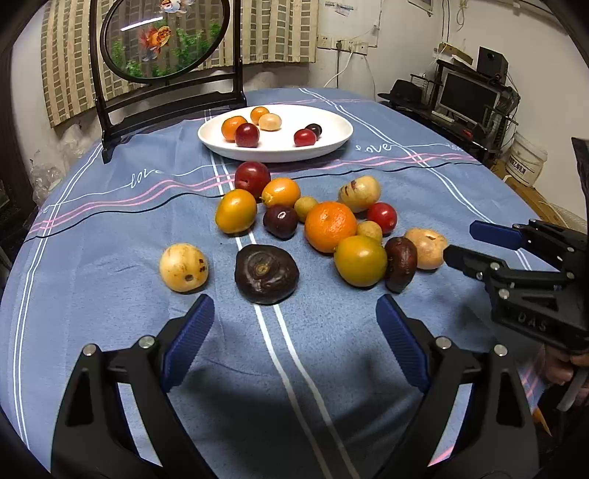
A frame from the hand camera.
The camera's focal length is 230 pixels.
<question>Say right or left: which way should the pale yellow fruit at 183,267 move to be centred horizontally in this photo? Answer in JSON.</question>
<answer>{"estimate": "right"}</answer>
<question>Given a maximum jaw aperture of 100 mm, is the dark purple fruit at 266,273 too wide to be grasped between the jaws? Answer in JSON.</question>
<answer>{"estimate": false}</answer>
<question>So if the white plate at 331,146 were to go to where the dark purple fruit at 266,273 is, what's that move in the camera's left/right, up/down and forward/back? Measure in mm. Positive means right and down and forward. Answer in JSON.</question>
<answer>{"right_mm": -67, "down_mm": 142, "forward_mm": -125}</answer>
